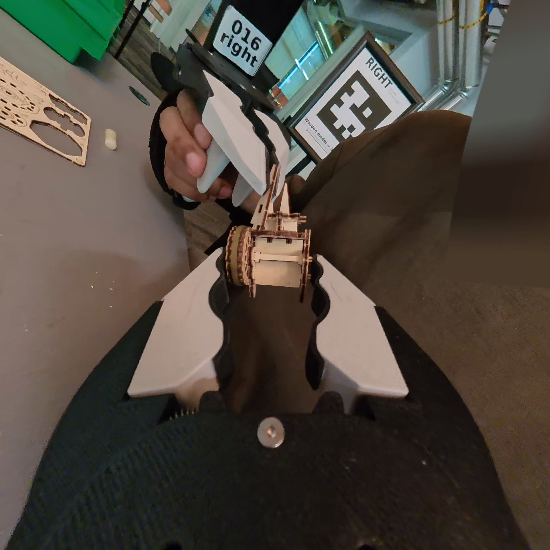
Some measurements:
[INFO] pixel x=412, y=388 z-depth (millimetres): 63
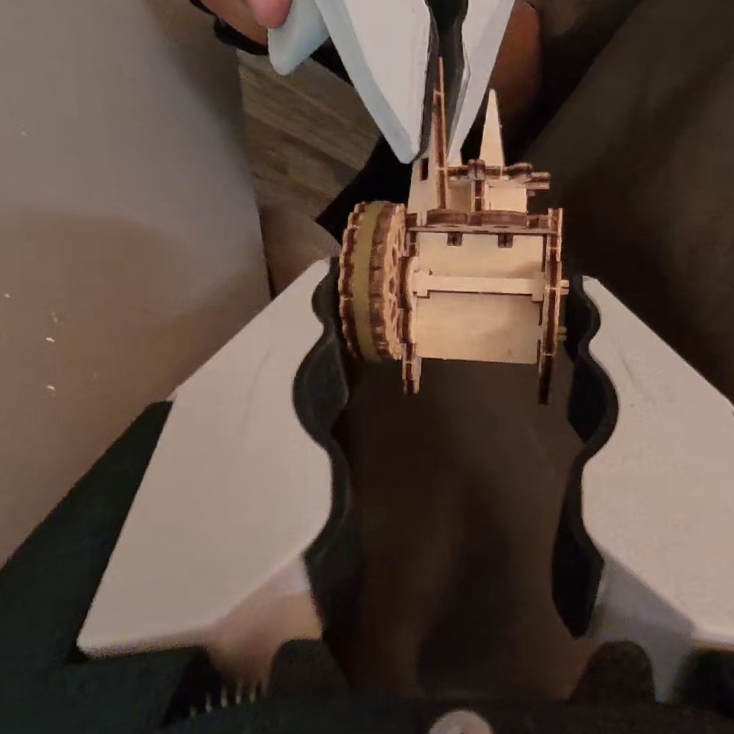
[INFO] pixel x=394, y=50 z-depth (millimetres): 119
